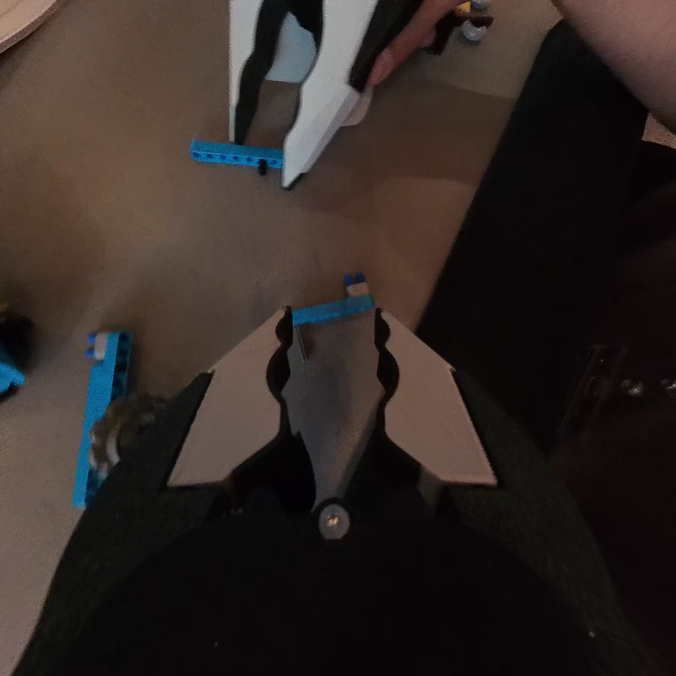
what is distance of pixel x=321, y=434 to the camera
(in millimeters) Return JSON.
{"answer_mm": 168}
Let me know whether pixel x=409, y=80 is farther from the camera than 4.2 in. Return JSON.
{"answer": true}
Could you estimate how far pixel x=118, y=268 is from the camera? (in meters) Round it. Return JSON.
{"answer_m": 0.16}
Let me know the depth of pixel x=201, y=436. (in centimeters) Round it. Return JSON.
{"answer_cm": 7}
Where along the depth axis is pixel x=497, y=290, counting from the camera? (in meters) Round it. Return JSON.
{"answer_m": 0.18}
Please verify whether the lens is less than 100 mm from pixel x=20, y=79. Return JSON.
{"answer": false}
